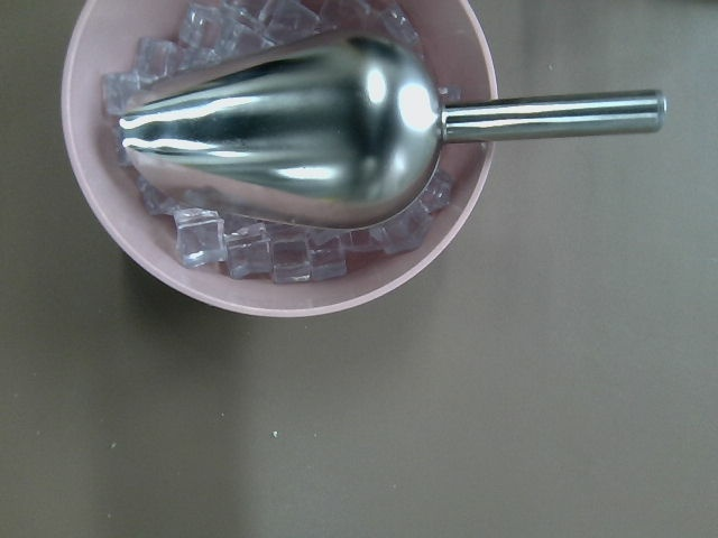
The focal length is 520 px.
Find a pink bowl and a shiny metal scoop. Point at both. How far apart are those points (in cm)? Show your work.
Pink bowl: pixel (110, 27), depth ~ 24.6 cm
Shiny metal scoop: pixel (322, 129), depth ~ 22.9 cm
Offset in the image plane ~ 11.6 cm
Depth offset = 24.6 - 22.9 = 1.7 cm
Distance = sqrt(offset in the image plane**2 + depth offset**2) = sqrt(11.6**2 + 1.7**2) = 11.7 cm
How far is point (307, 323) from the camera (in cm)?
33.4
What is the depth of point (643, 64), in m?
0.36
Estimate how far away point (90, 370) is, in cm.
32.1
